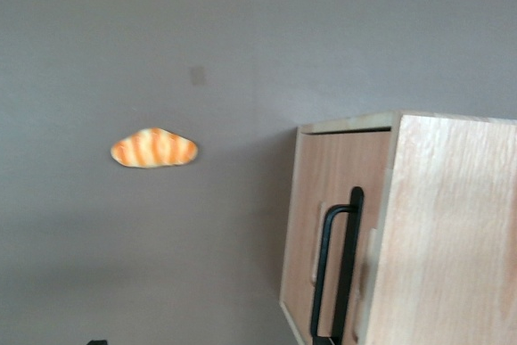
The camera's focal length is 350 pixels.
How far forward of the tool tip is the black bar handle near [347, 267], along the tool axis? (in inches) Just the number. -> 8
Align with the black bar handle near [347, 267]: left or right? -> right
